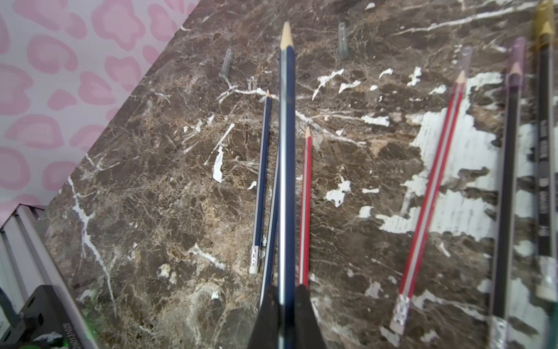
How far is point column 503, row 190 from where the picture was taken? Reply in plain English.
Point column 503, row 190 has a depth from the camera of 12.8 centimetres.
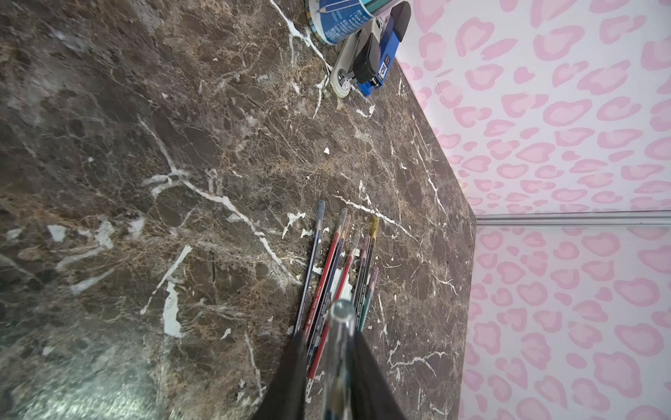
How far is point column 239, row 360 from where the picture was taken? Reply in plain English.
Point column 239, row 360 has a depth from the camera of 22.8 centimetres.
